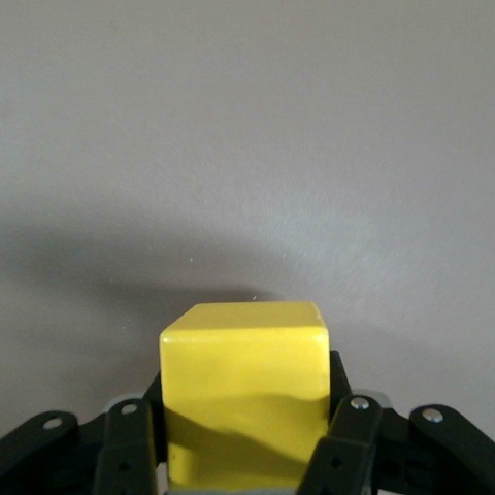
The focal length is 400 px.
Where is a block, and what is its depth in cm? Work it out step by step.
Position in the image: (243, 388)
Opposite edges: (162, 399), (330, 396)
Span in pixels = √((330 - 162)² + (399 - 396)²) = 168 px
Physical span ≈ 4.9 cm
Depth = focal length × physical span / span in pixels = 400 × 4.9 / 168 = 11.7 cm
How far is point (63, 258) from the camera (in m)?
0.20
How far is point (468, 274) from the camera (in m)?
0.22
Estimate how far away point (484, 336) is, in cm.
22.1
